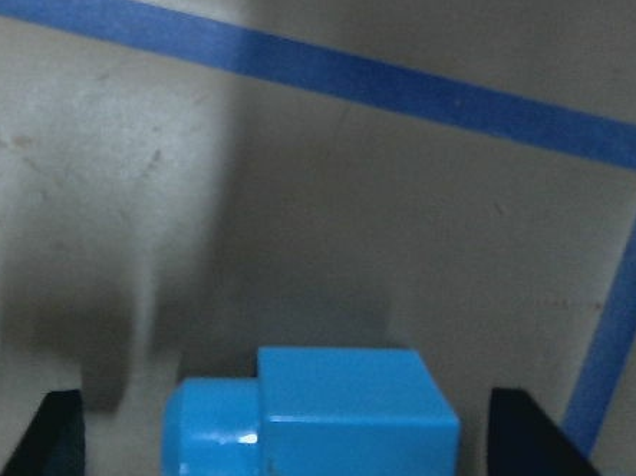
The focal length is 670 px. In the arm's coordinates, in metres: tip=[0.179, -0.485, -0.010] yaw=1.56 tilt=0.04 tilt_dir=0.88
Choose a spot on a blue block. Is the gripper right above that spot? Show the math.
Blue block: at (336, 425)
Spot straight below the gripper: (290, 400)
Error right in the picture ≈ 0.006 m
Error up in the picture ≈ 0.011 m (measured in the arm's xy plane; from this camera angle, the point appears below the landing spot)
Picture right, in the arm's axes = (cos(yaw), sin(yaw)) = (cos(1.56), sin(1.56)) = (0.011, 1.000)
Picture up, in the arm's axes = (-sin(yaw), cos(yaw)) = (-1.000, 0.011)
Move = error right × picture right + error up × picture up = 0.006 × (0.011, 1.000) + 0.011 × (-1.000, 0.011) = (-0.011, 0.006) m
New position = tip + move = (0.179, -0.485) + (-0.011, 0.006) = (0.168, -0.479) m
Distance to move = √((-0.011)² + 0.006²) = 0.013 m
Lined up (within 0.02 m)? 0.013 < 0.02, so yes
